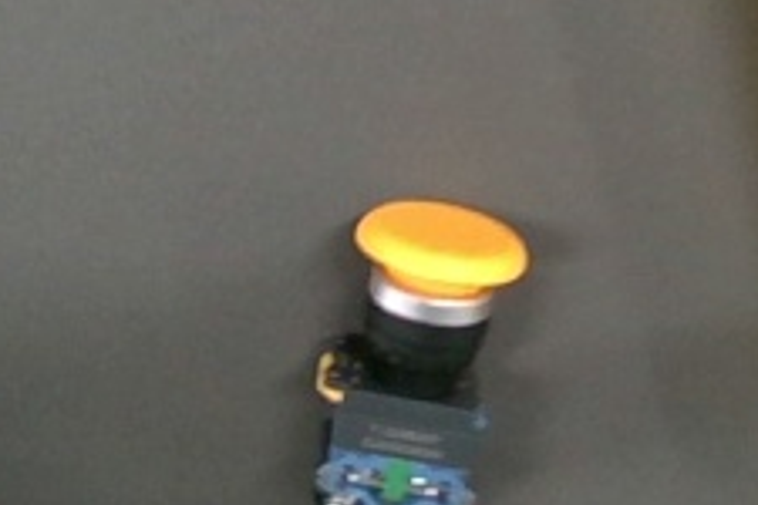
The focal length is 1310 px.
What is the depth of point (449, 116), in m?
0.310
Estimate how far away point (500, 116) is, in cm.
31.1
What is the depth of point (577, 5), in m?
0.304
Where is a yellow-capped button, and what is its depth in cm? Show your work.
Location: (439, 250)
Endpoints: (354, 237), (527, 262)
Span in the image = √((527 − 354)² + (262 − 237)²) = 175 px
Actual span ≈ 3.9 cm
Depth = focal length × actual span / span in the image = 1310 × 3.9 / 175 = 29.2 cm
